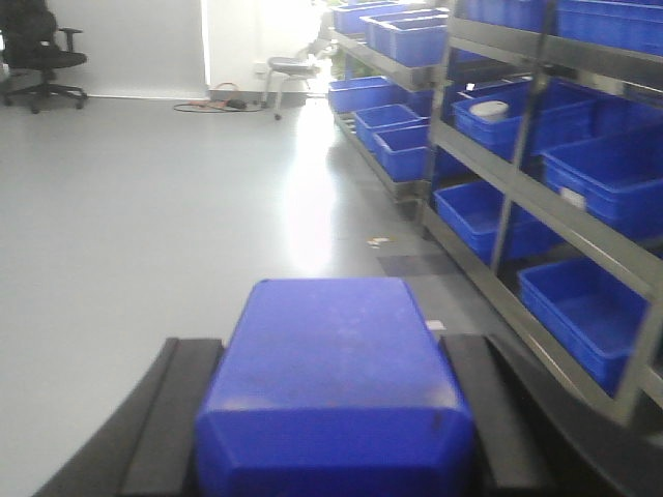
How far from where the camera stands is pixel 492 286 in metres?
1.812

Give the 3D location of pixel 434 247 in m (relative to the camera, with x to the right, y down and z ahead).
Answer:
(0.452, 0.069, 2.243)

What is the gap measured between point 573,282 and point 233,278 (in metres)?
1.167

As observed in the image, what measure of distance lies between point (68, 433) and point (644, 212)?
148.4 cm

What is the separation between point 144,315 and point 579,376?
1328mm

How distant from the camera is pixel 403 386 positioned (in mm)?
86

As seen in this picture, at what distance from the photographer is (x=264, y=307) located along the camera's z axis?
113mm

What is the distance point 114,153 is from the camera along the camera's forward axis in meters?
3.102

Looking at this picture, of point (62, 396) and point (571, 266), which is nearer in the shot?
point (62, 396)

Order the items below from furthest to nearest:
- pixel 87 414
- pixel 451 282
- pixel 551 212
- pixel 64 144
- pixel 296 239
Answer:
pixel 64 144 > pixel 296 239 > pixel 451 282 > pixel 551 212 > pixel 87 414

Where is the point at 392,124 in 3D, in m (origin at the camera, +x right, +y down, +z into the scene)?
(0.309, -0.544, 2.602)

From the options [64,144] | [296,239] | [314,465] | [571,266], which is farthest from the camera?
[64,144]

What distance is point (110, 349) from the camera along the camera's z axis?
1.549 metres

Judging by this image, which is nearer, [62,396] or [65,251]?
[62,396]

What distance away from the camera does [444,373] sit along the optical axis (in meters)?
0.090

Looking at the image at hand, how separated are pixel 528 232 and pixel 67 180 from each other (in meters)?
2.257

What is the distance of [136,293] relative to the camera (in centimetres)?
181.5

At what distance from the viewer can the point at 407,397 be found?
0.084m

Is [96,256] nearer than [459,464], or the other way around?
[459,464]

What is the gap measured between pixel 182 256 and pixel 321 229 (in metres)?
0.612

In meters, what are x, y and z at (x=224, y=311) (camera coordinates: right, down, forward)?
(-0.359, 0.266, 1.733)

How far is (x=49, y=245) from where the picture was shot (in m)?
2.084

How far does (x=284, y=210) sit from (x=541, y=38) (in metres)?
1.388
